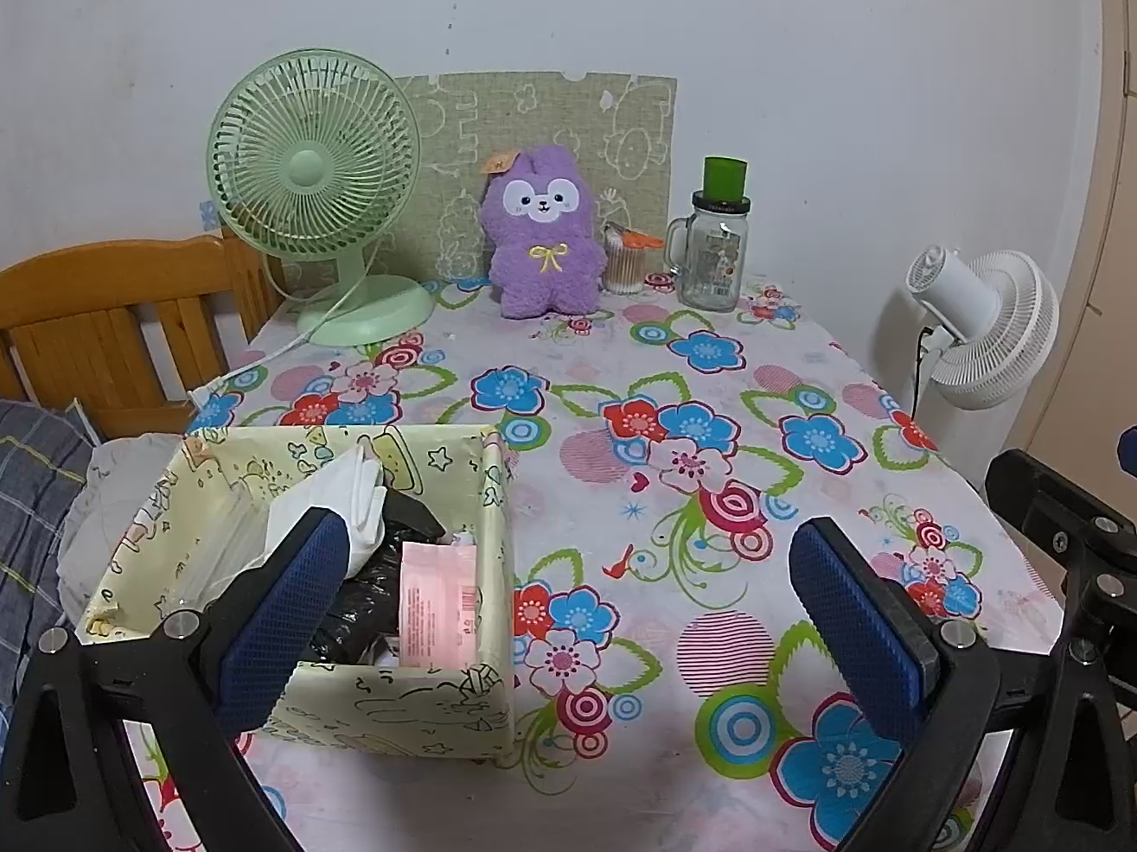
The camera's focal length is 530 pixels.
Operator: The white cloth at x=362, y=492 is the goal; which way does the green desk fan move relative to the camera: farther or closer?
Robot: closer
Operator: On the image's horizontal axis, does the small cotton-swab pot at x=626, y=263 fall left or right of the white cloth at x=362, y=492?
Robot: right
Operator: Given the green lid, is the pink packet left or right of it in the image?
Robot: left
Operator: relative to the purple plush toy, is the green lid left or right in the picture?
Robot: right
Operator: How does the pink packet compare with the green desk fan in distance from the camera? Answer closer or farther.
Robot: closer
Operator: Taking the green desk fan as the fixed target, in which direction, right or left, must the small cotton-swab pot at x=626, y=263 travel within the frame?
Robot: left
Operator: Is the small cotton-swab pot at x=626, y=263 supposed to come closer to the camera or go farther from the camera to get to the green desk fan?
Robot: closer
